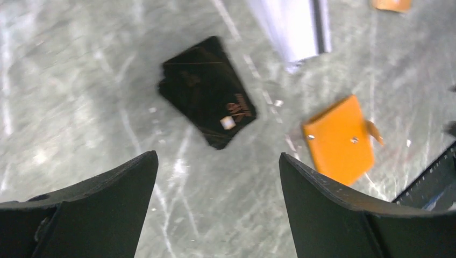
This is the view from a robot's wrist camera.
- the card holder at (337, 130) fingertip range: 18.0 cm
